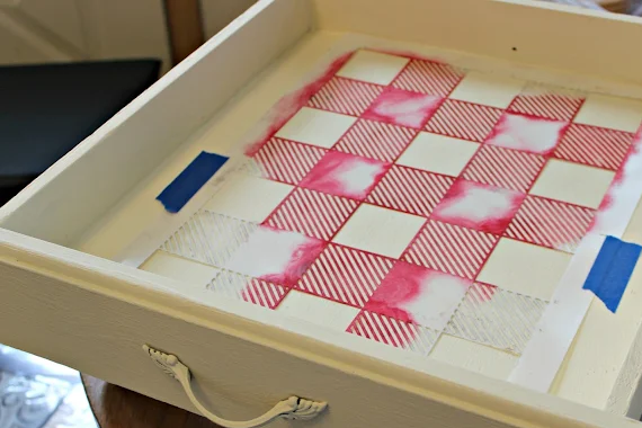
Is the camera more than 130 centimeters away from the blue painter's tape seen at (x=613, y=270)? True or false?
False

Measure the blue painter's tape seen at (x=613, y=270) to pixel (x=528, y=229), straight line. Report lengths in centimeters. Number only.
6.6

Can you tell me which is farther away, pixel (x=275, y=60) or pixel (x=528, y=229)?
pixel (x=275, y=60)

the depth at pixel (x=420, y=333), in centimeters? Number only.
74.6

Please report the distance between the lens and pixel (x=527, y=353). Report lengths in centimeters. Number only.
73.0

